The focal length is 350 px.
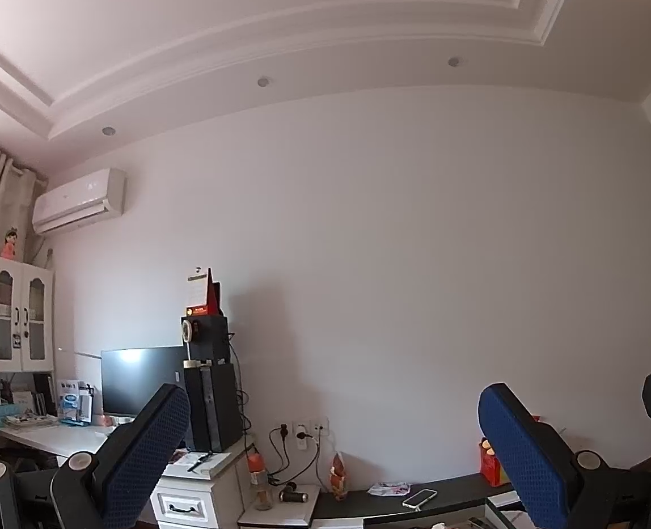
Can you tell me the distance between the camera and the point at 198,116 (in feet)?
6.453

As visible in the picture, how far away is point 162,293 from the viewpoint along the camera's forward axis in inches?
69.26

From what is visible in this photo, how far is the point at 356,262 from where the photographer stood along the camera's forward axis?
1681mm

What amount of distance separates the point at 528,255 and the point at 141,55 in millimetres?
2309

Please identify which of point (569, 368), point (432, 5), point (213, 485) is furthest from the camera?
point (569, 368)

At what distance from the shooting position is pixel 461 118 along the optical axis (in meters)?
1.817

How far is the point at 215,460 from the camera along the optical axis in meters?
1.121

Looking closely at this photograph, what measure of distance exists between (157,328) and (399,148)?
163.3 centimetres

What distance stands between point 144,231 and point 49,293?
90.2 centimetres

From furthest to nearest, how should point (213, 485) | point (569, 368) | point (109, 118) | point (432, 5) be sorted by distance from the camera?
point (109, 118), point (569, 368), point (432, 5), point (213, 485)

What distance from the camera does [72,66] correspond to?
52.66 inches

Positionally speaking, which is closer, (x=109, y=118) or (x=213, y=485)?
(x=213, y=485)

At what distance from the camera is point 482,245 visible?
1.636 metres

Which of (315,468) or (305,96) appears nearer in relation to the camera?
(315,468)

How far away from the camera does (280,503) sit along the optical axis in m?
1.252

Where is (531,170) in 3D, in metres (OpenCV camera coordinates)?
(1.171, -0.554, 1.702)

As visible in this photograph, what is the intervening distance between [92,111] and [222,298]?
146.6 centimetres

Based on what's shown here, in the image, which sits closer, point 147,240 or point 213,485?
point 213,485

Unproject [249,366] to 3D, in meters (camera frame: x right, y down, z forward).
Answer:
(-0.371, 0.490, 1.614)

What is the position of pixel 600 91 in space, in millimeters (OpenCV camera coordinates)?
(1956, -1288, 1692)

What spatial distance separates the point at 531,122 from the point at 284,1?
1578 millimetres

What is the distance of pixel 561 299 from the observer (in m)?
1.523

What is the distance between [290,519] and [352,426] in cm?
53.8
